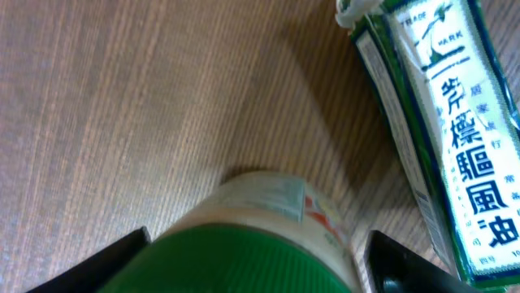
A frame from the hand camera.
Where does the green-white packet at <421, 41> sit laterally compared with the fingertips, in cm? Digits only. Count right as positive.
4.6
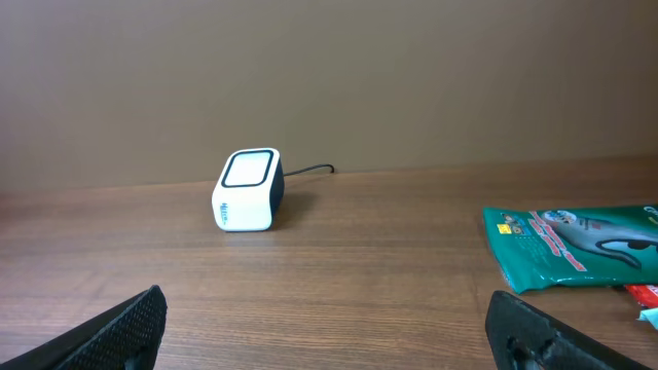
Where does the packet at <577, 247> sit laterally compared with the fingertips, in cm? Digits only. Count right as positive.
26.8
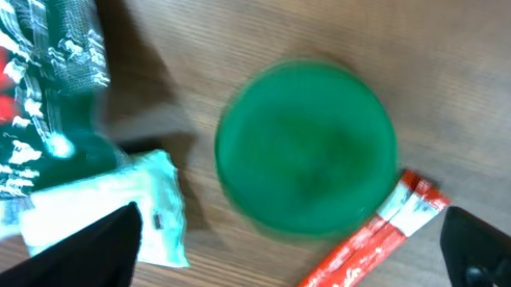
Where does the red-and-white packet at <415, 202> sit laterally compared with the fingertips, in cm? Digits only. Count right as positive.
7.7
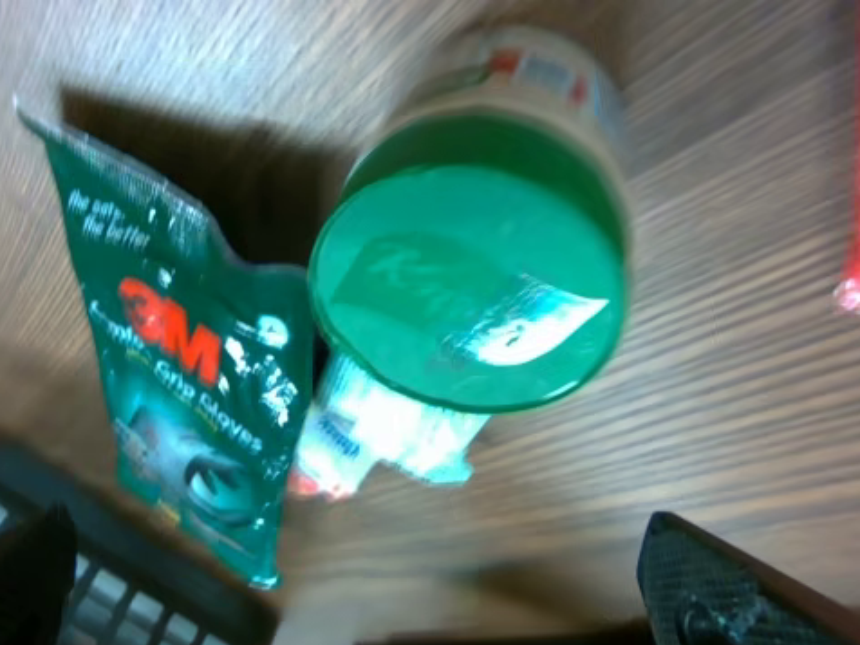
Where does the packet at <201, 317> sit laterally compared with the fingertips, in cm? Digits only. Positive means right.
-6.3
